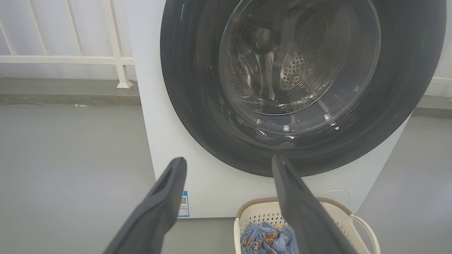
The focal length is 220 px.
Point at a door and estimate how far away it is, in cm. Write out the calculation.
Location: (192, 102)
Edge pixels: (163, 73), (433, 73)
Apparent size = 433 - 163 = 270 px
True size ≈ 45.8 cm
Distance from the camera = focal length · true size / apparent size = 220 · 45.8 / 270 = 37.3 cm
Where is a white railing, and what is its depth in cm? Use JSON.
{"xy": [42, 59], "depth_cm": 101.2}
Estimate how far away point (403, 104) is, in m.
0.399
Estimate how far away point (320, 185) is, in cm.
56.4
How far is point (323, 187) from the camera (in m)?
0.568
